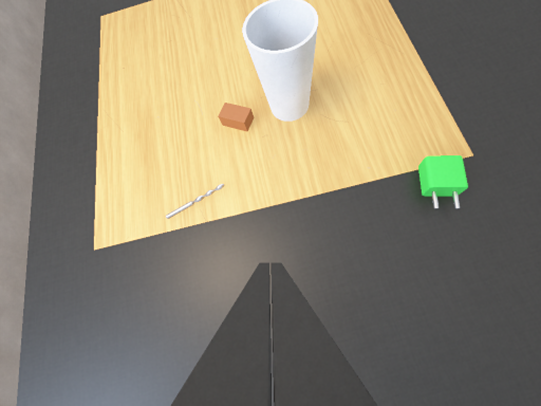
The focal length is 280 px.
The block at 236,116 is at a depth of 0.339 m.
The estimated depth of the cup at 287,65 from the camera is 0.255 m.
Seen from the camera, of the spot at 153,349 and the spot at 537,32 the further one is the spot at 537,32.
The direct distance between the charger at 443,178 and the spot at 537,32 works out to 0.252 m.
The charger at 443,178 lies at roughly 0.269 m from the camera.
From where the picture was taken, the spot at 173,40 is about 0.429 m away.
The spot at 172,348 appears at a camera distance of 0.278 m.
Of the spot at 298,49 and the spot at 254,109, the more remote from the camera is the spot at 254,109.
